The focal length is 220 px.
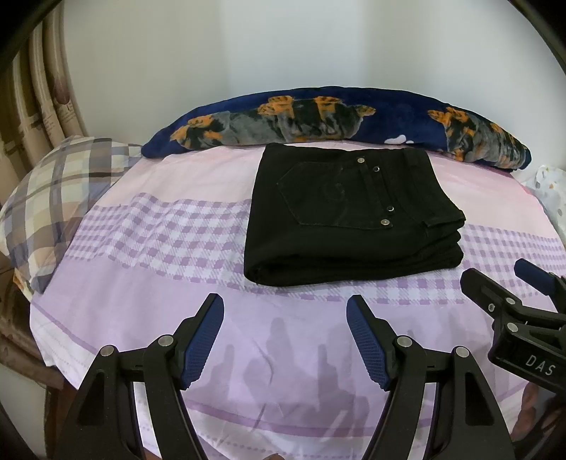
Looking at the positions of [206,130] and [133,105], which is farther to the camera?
[133,105]

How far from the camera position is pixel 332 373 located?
156mm

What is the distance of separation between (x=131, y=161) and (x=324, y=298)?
58.6 centimetres

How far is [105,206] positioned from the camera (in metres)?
0.34

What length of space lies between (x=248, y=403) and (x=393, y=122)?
0.51 meters

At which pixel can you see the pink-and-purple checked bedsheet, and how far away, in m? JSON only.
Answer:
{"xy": [159, 240], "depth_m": 0.263}

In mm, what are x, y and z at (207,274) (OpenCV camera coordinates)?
(-86, 39, 231)

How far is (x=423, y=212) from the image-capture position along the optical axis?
0.21m

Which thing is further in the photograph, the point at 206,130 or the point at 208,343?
the point at 206,130

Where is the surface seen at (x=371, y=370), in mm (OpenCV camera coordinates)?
(36, 53, 72)

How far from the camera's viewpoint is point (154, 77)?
1.399 ft

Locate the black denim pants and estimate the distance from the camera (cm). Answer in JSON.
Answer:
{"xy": [350, 216], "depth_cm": 23.5}

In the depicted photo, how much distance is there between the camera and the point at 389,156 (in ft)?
0.87

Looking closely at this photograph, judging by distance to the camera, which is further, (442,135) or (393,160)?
(442,135)

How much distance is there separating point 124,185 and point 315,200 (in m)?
0.41

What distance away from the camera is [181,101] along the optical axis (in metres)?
0.50

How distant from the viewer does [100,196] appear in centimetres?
36.7

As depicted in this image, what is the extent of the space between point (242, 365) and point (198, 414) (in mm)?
63

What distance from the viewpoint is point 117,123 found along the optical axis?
53.2cm
